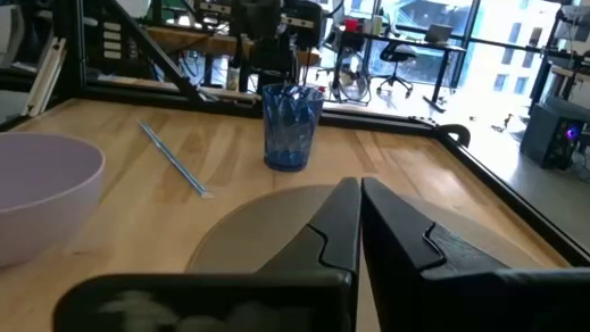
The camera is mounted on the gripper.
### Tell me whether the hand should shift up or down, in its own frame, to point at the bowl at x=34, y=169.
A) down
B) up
A

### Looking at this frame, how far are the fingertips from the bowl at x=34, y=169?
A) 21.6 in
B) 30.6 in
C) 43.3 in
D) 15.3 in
D

